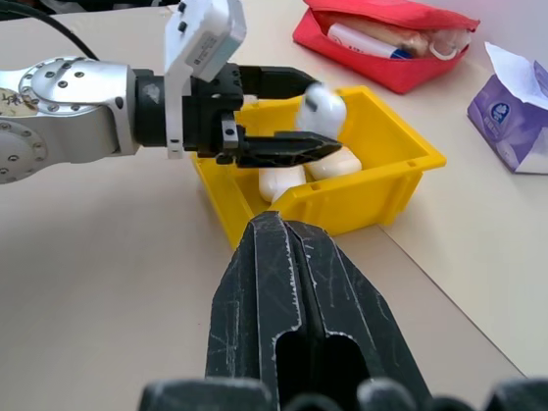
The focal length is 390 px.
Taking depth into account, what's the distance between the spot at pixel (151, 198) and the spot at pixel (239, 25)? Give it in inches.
Best guess: 7.3 in.

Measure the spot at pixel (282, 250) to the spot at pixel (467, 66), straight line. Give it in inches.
It comes to 28.6 in.

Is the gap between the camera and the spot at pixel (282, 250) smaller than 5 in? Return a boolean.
true

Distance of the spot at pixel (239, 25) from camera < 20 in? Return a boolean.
true

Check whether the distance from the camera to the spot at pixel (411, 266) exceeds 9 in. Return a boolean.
true

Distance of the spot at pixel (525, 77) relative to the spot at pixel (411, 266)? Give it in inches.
Best guess: 13.0 in.

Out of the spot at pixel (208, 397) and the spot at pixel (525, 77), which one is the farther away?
The spot at pixel (525, 77) is further.

